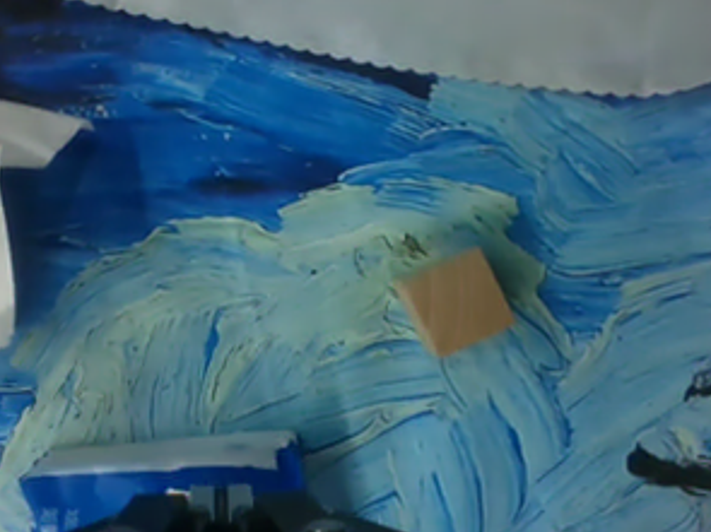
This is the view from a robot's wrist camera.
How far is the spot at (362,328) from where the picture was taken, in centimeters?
Approximately 39.7 centimeters.

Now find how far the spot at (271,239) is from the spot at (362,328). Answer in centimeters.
Approximately 4.6 centimeters.

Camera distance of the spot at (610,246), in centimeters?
Approximately 40.9 centimeters.

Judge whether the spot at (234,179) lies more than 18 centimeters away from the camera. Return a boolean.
True

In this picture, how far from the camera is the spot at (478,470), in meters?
Approximately 0.403 meters.

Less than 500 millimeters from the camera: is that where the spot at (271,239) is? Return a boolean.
True

